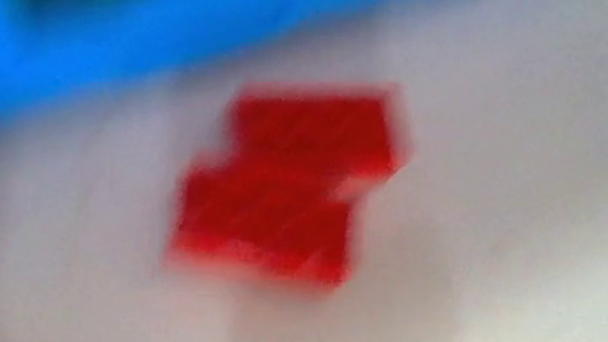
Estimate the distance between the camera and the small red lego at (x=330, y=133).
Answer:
About 0.263 m
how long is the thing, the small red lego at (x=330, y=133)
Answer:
About 0.062 m
